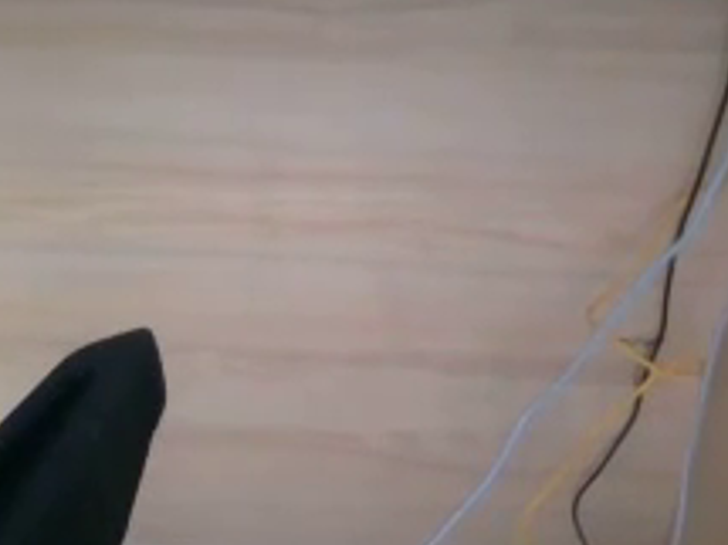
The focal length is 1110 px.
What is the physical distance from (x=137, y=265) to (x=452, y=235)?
270 mm

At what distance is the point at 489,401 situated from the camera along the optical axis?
1.086 m

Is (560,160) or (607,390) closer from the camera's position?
(560,160)

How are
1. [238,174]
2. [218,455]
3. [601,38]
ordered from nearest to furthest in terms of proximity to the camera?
[601,38] < [238,174] < [218,455]

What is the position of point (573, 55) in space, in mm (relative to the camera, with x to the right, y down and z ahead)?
(159, -157, 856)

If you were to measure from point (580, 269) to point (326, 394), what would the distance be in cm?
28.0

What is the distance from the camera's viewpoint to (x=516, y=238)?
0.964m

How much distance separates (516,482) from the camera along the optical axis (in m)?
1.155

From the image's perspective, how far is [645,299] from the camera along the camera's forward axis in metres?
0.988

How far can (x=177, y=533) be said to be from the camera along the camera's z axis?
49.30 inches

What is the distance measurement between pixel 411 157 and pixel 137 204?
0.229m

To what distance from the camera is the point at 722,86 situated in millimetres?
852

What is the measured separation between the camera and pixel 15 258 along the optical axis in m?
1.028

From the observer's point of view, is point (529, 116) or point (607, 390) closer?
point (529, 116)

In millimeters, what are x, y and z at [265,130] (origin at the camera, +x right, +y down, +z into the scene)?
(-69, -105, 925)

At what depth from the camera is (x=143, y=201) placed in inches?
38.41

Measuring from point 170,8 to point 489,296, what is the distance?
0.347m

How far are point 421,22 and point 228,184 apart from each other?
0.212 metres

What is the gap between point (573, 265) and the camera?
0.975 metres

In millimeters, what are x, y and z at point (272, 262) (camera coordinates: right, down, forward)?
(-71, -5, 1006)

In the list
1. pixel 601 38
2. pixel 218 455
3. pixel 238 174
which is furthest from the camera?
pixel 218 455

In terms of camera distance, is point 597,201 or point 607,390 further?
point 607,390

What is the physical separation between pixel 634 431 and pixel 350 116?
0.425 meters
